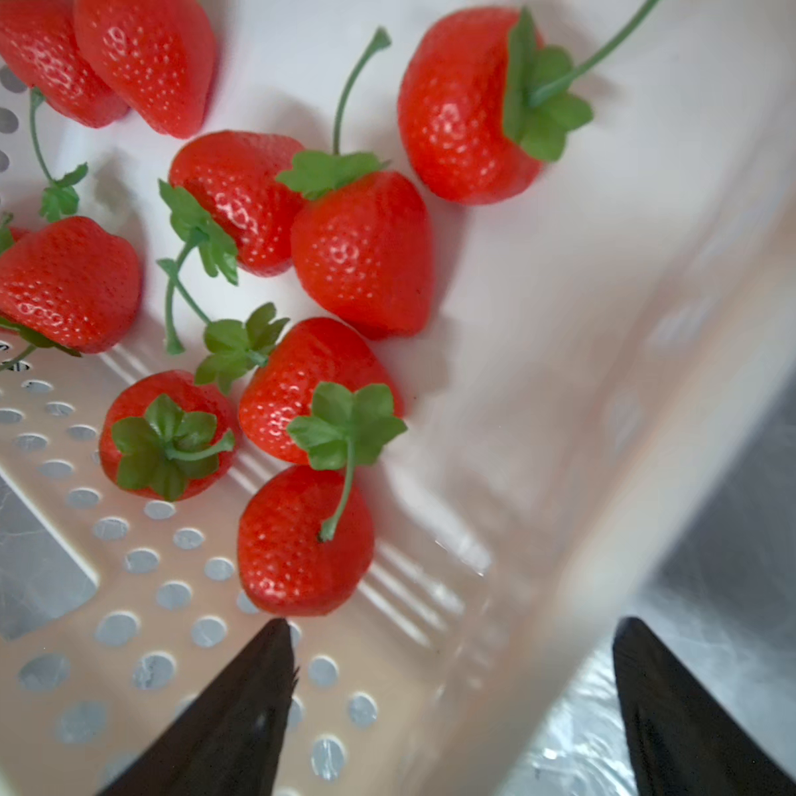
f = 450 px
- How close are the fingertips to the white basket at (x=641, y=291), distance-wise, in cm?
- 8.8 cm
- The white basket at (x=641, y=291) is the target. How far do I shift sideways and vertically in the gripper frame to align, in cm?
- 4.6 cm right / 5.8 cm up
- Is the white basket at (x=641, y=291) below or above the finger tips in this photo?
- above
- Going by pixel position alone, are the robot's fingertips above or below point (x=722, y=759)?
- above
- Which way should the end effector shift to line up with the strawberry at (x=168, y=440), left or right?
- left
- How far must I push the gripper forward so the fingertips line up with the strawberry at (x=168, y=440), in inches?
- 2.3 in
